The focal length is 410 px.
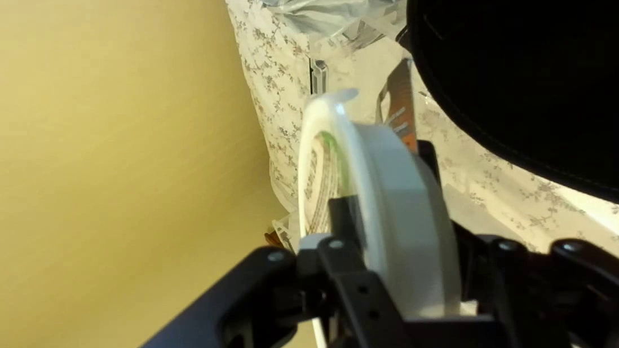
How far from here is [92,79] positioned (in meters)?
1.11

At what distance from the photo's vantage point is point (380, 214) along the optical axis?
128 mm

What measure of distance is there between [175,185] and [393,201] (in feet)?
4.82

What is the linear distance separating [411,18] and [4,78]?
103.2cm

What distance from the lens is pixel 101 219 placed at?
137.5 cm

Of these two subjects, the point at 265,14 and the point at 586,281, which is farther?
the point at 265,14

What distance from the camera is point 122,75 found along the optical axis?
3.798 ft

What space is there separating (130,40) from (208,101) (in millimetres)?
331

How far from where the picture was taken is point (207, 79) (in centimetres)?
133.6

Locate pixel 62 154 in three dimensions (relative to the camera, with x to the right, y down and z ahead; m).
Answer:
(-0.696, -0.054, 1.166)

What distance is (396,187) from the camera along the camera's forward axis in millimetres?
137

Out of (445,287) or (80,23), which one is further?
(80,23)

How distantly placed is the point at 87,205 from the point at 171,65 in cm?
51.9

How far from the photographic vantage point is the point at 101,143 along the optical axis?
1.23 metres

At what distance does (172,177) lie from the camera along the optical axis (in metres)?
1.48

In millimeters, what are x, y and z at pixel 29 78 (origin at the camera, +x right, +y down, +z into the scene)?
(-685, -233, 1010)

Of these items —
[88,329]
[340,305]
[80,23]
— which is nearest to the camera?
[340,305]

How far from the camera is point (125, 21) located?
1084 millimetres

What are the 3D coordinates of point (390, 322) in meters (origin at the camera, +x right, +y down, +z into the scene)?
(0.017, 0.031, 0.086)

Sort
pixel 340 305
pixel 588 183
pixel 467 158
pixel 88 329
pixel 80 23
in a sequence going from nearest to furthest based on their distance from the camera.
pixel 340 305 → pixel 588 183 → pixel 467 158 → pixel 80 23 → pixel 88 329

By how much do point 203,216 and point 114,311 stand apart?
0.49m

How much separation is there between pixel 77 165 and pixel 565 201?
1224mm

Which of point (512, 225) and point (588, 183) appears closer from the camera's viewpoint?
point (588, 183)
